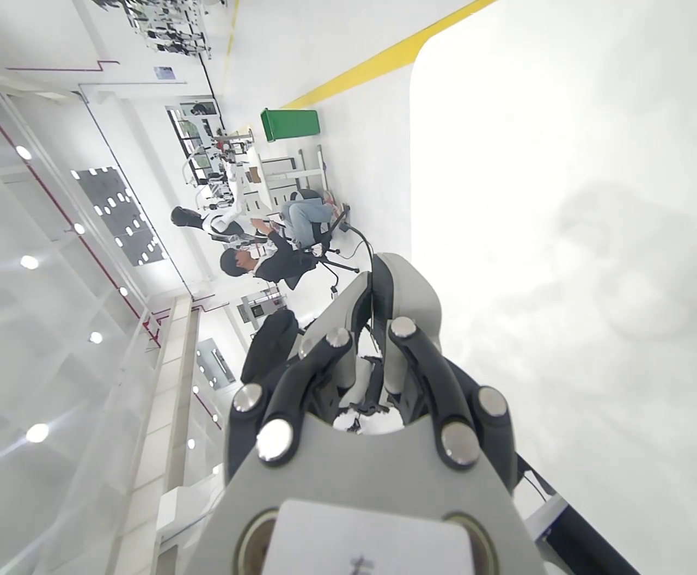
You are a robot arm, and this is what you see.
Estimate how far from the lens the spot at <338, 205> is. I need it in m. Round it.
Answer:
about 2.4 m
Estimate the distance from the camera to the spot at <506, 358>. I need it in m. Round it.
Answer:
about 0.4 m
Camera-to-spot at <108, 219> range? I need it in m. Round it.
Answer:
about 5.5 m
